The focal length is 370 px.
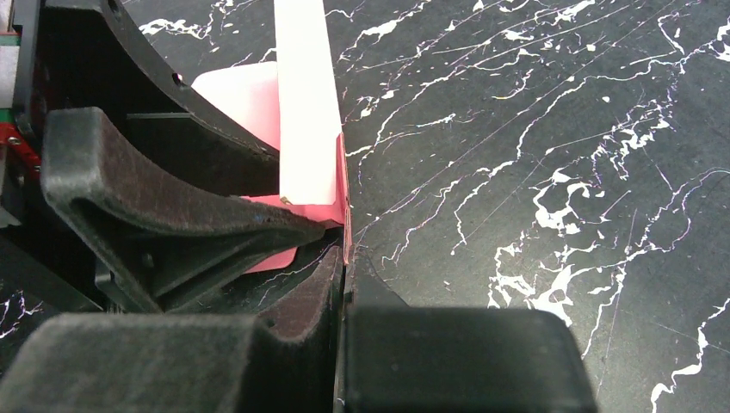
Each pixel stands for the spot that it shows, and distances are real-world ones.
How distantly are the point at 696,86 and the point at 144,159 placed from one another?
1.074ft

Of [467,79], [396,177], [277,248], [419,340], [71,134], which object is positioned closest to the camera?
[419,340]

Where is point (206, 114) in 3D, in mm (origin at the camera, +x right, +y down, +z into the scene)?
(-61, -37, 143)

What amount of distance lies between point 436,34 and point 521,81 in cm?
7.5

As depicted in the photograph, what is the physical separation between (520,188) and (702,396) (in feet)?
0.42

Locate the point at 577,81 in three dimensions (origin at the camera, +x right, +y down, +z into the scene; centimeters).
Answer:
(14.7, -9.0, 25.7)

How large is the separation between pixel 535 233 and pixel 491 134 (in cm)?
7.1

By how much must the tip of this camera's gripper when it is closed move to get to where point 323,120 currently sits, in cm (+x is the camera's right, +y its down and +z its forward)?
(-0.9, -5.4, 0.1)

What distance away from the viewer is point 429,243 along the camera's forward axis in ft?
0.70

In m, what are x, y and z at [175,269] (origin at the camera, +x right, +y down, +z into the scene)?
(-0.069, 0.021, 0.134)

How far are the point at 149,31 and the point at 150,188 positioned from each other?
0.942ft

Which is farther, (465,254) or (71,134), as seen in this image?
(465,254)

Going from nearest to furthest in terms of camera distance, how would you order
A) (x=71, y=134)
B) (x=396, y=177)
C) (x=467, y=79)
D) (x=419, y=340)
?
(x=419, y=340) < (x=71, y=134) < (x=396, y=177) < (x=467, y=79)

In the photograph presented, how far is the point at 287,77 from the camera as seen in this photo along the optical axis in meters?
0.16

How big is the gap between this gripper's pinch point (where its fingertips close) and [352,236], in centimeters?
6.9

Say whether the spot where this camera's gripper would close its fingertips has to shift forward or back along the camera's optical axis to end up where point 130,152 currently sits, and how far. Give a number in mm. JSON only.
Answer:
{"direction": "back", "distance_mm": 58}

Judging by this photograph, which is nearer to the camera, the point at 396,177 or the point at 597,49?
the point at 396,177

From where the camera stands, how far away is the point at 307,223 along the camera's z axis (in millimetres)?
170

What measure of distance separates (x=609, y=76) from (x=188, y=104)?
27.0 centimetres

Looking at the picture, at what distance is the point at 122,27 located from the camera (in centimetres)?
10.9

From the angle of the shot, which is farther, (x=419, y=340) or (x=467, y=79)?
(x=467, y=79)

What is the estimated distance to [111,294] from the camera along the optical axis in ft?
0.39

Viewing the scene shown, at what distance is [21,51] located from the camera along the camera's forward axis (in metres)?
0.08

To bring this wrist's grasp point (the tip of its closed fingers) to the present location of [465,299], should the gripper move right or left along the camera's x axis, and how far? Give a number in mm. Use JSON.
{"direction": "right", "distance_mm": 61}

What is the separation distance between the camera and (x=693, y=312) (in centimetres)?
18.8

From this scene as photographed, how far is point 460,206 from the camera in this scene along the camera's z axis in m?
0.22

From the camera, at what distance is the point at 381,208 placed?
225 mm
